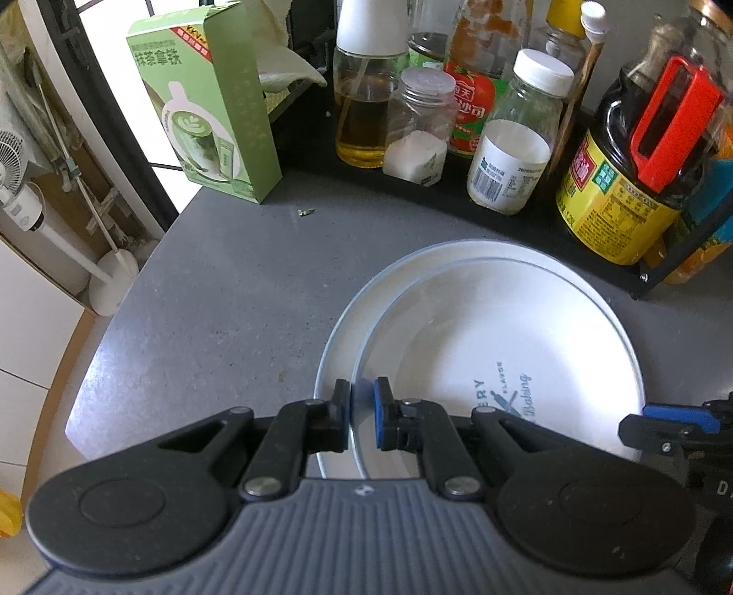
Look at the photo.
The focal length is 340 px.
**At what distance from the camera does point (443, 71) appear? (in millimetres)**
About 198 millimetres

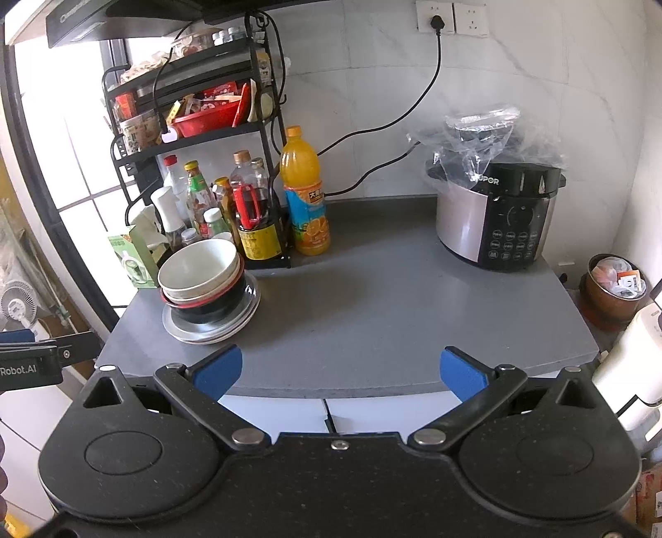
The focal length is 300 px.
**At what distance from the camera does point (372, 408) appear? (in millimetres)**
About 494 millimetres

